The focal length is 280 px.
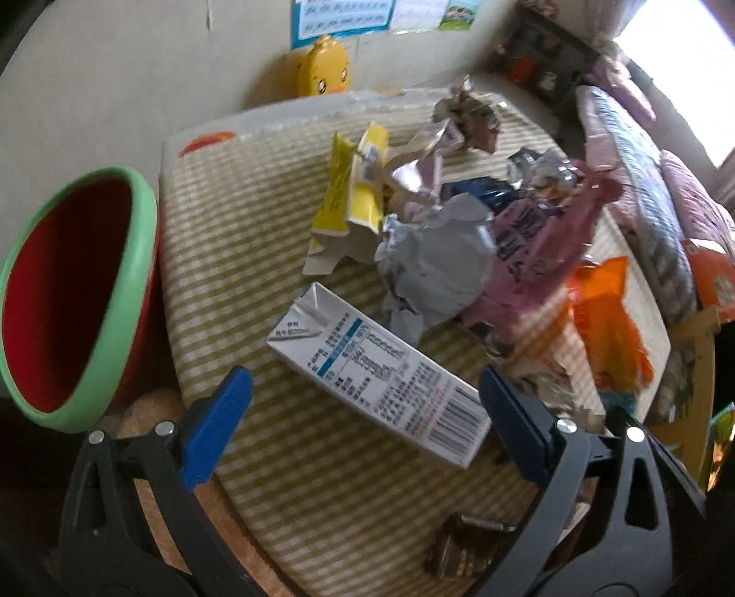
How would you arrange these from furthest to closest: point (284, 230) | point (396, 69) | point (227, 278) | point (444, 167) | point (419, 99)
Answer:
point (396, 69) > point (419, 99) > point (444, 167) > point (284, 230) > point (227, 278)

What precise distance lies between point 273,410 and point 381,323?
87mm

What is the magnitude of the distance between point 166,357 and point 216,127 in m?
0.232

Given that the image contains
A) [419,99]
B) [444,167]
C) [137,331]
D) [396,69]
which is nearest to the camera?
[137,331]

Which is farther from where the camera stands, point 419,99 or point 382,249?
point 419,99

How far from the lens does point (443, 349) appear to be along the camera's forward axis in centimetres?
18.2

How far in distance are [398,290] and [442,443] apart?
0.283ft

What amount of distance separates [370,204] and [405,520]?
20.1cm

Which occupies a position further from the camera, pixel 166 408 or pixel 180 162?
pixel 180 162

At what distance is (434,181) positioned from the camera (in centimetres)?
17.9

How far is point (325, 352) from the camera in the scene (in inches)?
4.64

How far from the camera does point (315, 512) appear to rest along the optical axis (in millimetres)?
127

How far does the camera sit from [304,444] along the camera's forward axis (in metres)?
0.144

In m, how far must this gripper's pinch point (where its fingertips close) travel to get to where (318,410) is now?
0.052

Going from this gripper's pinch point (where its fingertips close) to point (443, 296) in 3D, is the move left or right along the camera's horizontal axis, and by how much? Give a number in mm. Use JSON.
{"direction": "right", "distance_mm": 43}

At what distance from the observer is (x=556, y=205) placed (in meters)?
0.150

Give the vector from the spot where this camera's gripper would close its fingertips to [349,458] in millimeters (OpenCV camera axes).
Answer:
(-9, 65, 14)

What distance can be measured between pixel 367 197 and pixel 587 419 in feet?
0.641

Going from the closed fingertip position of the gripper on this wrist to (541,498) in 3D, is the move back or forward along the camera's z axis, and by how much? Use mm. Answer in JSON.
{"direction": "back", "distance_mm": 90}

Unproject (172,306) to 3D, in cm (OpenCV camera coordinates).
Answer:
(-13.0, 1.2, 15.8)

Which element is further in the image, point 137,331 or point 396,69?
point 396,69

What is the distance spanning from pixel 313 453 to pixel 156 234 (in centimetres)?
17.8

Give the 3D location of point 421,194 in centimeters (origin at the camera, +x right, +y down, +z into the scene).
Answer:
(3.5, -5.9, 16.9)

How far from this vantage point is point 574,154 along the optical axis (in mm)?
1083

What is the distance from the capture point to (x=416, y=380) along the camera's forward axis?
0.391 ft

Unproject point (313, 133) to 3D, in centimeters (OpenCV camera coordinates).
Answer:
(-5.2, -15.2, 24.4)

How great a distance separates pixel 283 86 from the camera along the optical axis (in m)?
0.519
